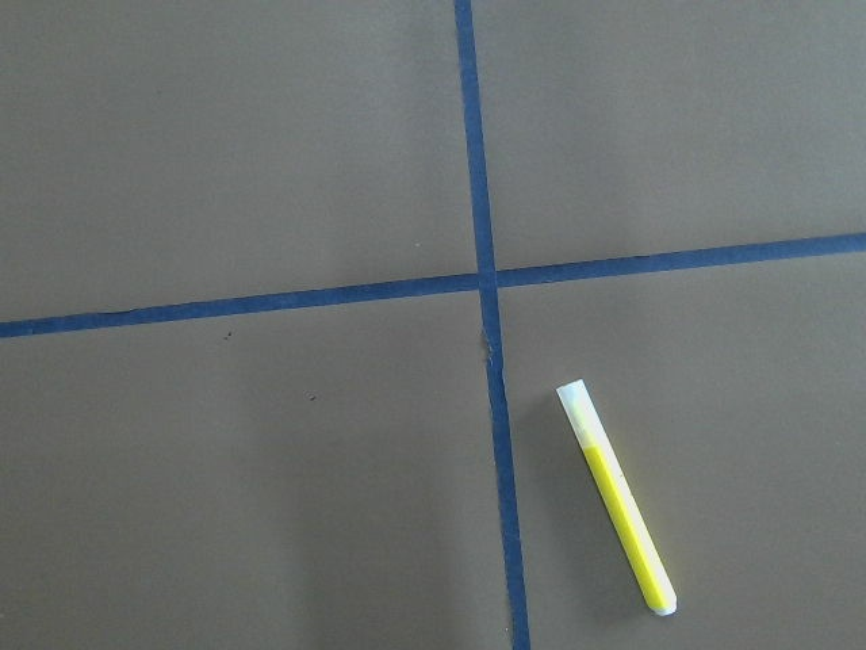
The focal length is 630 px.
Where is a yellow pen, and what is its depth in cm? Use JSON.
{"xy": [642, 554], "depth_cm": 34.0}
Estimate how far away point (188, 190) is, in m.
0.388
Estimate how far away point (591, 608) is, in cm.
35.0
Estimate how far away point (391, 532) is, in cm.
36.3
